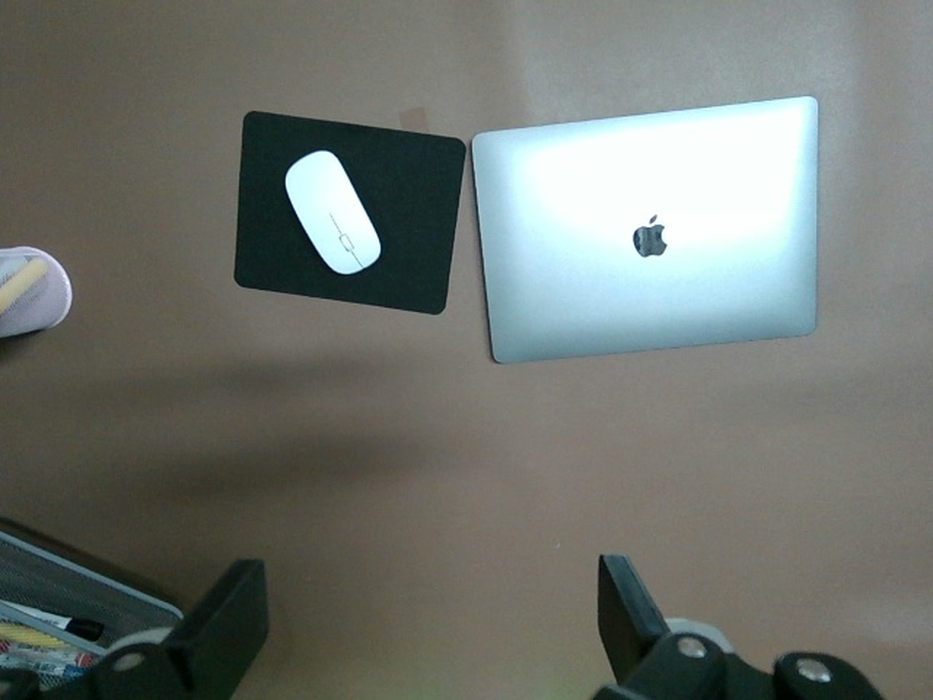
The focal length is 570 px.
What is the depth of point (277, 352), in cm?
55.5
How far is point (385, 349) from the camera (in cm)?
55.0
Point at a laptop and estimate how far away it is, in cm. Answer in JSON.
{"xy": [649, 232], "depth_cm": 51.4}
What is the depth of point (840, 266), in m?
0.518
